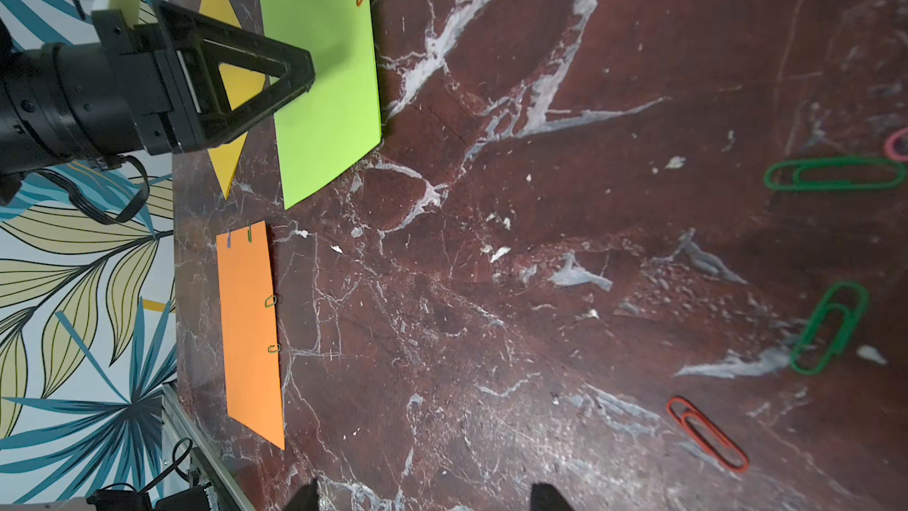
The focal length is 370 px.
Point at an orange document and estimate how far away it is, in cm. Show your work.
Pixel: (247, 301)
Opposite edges: (243, 228), (256, 432)
Span in the image = √((256 - 243)² + (432 - 228)²) = 204 px
Actual span ≈ 20.9 cm
Depth = focal length × actual span / span in the image = 370 × 20.9 / 204 = 37.9 cm
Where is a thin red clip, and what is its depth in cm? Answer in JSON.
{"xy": [689, 413], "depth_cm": 13.3}
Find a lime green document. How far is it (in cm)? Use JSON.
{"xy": [327, 127], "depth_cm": 27.7}
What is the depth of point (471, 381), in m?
0.20
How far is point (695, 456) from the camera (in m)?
0.13
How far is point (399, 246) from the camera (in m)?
0.23
